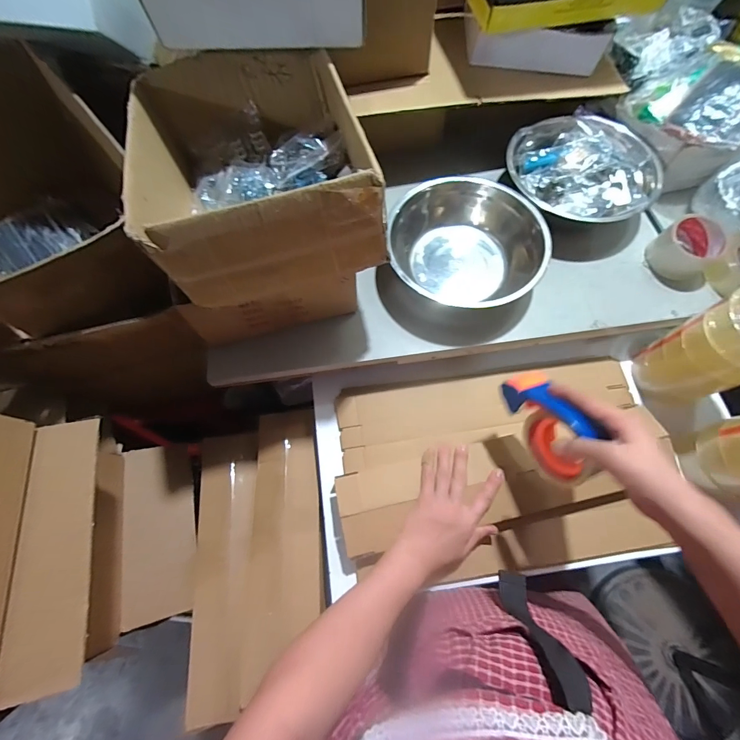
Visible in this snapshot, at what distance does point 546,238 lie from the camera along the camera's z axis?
553 mm

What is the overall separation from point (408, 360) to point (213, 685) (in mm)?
565

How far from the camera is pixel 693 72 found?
619 mm

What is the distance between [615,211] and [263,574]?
832 mm

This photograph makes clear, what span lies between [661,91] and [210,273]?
0.825 metres

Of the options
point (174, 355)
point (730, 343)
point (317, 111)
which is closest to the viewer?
point (730, 343)

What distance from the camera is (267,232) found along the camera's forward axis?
1.189 ft

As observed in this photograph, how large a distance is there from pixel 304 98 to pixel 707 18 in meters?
0.745

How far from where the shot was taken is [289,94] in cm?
52.6

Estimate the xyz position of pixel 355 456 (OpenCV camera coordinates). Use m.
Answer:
(-0.024, 0.141, 0.585)

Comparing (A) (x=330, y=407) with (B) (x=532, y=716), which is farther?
(A) (x=330, y=407)

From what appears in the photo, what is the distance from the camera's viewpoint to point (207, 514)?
24.69 inches

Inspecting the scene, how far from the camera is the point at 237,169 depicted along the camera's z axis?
0.494 meters

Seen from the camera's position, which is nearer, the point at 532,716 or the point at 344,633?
the point at 532,716

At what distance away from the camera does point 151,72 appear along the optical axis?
0.472 m

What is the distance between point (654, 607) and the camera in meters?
1.031

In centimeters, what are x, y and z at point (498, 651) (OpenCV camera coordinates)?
(11.6, 25.5, 32.5)

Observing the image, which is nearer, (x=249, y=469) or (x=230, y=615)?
(x=230, y=615)

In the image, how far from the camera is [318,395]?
627mm

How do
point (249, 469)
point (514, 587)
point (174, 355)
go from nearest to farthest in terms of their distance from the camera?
point (514, 587)
point (249, 469)
point (174, 355)

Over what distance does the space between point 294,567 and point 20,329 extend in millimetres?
502

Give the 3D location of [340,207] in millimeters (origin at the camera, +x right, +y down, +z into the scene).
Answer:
(-30, -164, 361)

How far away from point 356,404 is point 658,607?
113.0 cm
